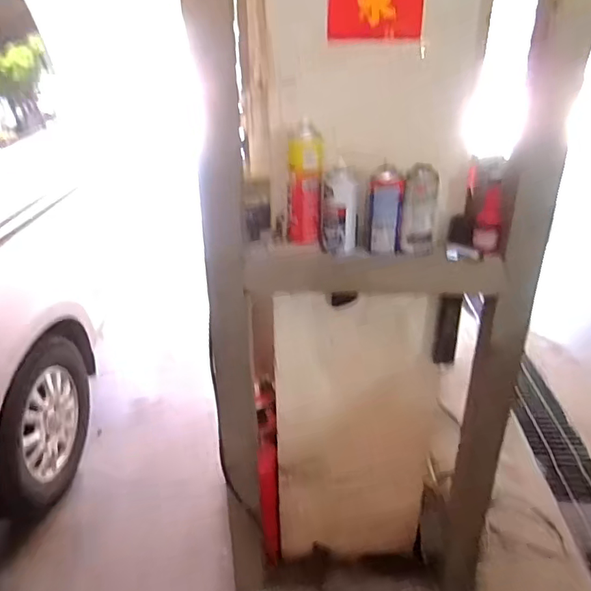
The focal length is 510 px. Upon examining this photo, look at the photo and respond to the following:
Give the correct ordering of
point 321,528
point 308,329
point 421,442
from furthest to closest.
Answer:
point 321,528 → point 421,442 → point 308,329

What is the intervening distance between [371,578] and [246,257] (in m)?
1.053

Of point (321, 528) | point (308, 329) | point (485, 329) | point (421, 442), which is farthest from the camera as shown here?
point (321, 528)

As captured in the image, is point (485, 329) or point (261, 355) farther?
point (261, 355)

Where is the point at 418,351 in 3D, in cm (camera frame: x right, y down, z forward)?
(30.2, 13.8, 124.8)

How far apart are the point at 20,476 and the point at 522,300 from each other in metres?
1.539

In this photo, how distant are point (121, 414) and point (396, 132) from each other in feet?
5.819

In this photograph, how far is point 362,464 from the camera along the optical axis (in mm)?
1395

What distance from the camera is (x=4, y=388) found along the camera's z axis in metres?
1.445

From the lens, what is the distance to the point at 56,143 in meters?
2.081

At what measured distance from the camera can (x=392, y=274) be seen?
1.122 m

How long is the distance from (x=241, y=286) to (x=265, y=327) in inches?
8.04

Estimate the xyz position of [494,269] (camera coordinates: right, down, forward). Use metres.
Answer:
(0.404, -0.052, 1.028)

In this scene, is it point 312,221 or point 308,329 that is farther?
point 308,329

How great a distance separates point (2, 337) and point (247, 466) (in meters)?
0.776

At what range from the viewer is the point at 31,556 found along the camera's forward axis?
1617mm

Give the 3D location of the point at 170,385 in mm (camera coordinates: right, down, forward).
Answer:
(-595, 429, 2431)

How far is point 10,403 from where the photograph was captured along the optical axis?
4.925 feet

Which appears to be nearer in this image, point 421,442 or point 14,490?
point 421,442

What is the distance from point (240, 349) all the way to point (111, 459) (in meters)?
1.166

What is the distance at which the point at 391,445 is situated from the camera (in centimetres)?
136.8

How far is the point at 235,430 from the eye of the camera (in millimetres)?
1231

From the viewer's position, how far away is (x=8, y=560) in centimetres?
158.5
